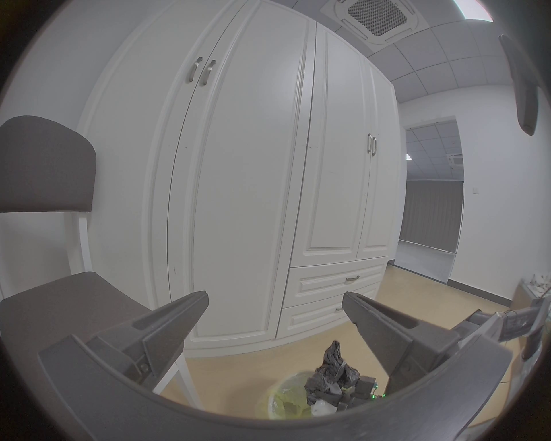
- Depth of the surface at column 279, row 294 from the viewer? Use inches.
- I'd estimate 20.9 in.
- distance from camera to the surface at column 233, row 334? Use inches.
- About 19.0 in from the camera.
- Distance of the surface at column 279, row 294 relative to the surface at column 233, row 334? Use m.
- They're about 0.247 m apart.
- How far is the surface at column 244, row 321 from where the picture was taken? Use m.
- Roughly 0.490 m.
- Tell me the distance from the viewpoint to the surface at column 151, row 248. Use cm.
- About 33.8 cm from the camera.
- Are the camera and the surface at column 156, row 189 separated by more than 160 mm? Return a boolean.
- true
